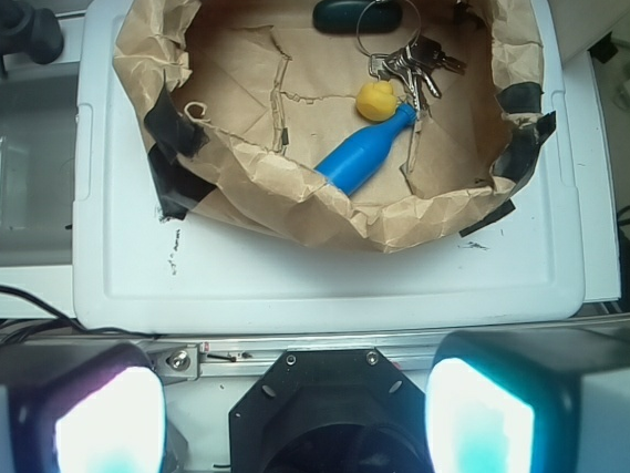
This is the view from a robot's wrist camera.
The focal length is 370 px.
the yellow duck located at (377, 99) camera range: 11.1 inches
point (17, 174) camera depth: 14.7 inches
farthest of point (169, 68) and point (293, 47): Point (293, 47)
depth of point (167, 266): 11.2 inches
